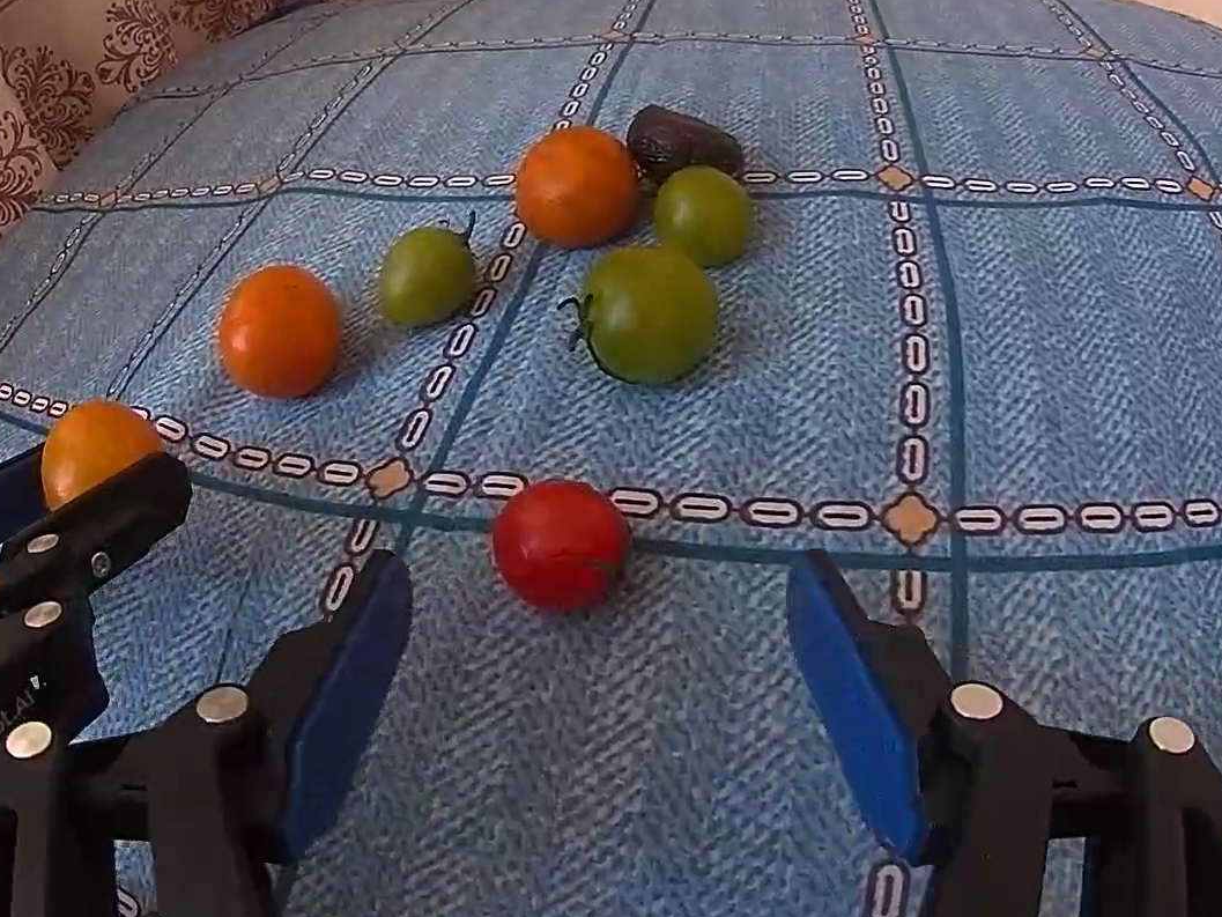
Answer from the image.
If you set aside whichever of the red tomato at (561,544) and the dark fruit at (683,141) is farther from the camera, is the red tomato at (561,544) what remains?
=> yes
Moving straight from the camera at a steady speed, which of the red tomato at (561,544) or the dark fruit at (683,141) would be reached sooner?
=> the red tomato
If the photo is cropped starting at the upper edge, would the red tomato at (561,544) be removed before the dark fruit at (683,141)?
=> no
